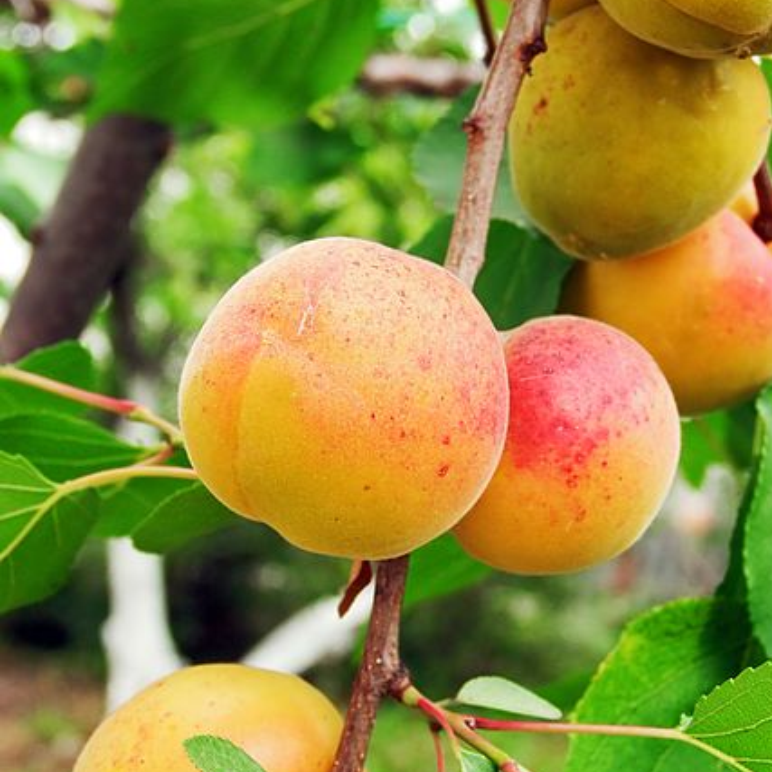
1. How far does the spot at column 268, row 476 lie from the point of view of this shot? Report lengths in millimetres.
288 millimeters
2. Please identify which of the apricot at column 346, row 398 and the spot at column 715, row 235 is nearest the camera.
The apricot at column 346, row 398
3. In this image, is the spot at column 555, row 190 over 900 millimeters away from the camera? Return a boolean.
False
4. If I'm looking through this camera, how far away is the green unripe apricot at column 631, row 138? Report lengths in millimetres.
345 millimeters
